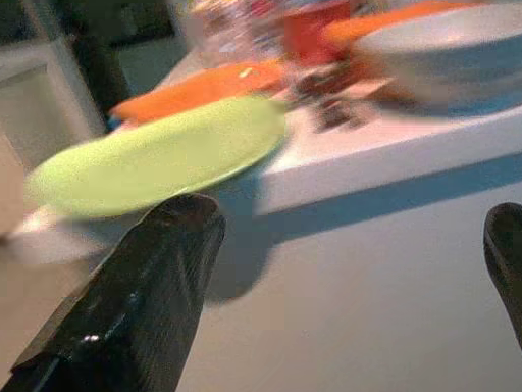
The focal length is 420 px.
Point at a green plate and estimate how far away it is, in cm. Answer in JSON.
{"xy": [120, 173], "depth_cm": 37.7}
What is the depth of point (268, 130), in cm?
36.8
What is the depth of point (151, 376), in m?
0.066
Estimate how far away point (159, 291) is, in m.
0.067
